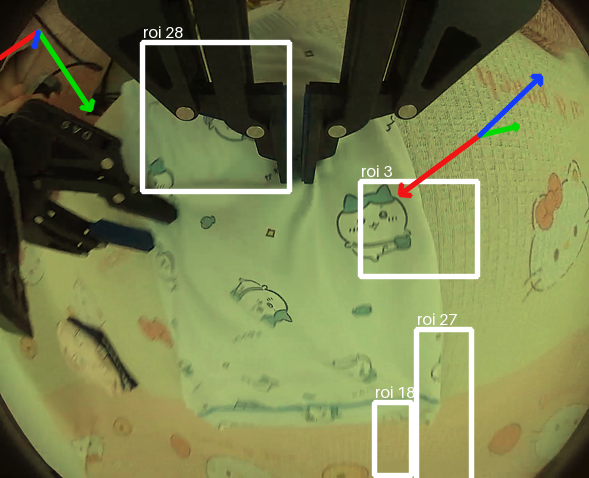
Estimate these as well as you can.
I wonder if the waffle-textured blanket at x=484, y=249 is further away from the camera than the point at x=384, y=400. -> no
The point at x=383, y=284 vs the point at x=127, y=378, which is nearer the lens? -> The point at x=383, y=284 is nearer the lens.
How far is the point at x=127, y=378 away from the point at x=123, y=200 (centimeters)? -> That's roughly 35.9 centimetres.
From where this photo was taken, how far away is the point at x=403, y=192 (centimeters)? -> About 12.4 centimetres.
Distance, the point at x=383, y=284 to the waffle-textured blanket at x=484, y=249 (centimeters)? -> About 8.6 centimetres apart.
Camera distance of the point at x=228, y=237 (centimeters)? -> It's 14.6 centimetres away.
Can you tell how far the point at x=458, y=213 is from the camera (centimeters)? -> Depth: 12.3 centimetres.
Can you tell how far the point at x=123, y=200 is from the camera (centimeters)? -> Approximately 11.2 centimetres.
